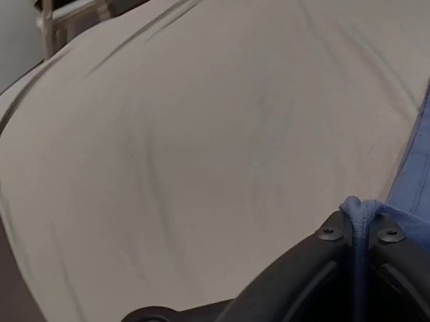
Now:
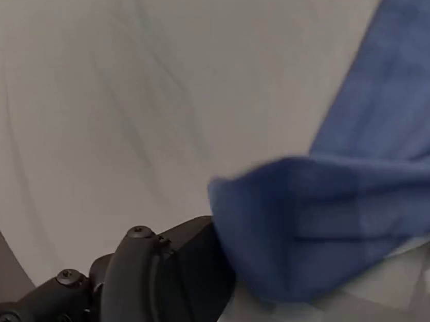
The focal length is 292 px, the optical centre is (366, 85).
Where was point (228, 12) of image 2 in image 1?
[235, 239]
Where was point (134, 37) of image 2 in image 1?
[166, 245]
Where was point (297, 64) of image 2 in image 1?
hidden
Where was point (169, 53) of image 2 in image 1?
[194, 270]
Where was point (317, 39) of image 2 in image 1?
hidden
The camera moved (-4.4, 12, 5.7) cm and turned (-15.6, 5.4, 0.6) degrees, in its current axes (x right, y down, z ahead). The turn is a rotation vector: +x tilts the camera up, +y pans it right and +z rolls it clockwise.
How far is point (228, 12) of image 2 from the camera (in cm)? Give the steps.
Match in image 1: (235, 239)
Lens distortion: too large to triangulate
Depth by eye ≈ 17.0 cm
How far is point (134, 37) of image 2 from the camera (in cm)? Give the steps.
Match in image 1: (166, 245)
Lens distortion: too large to triangulate
Depth by eye ≈ 14.9 cm
